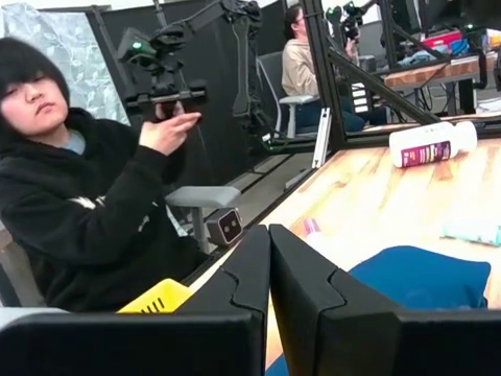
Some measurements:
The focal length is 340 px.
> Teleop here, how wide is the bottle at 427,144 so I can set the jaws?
6.5 centimetres.
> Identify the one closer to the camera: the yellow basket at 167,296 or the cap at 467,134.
The yellow basket.
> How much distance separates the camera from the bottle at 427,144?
58.9 centimetres.
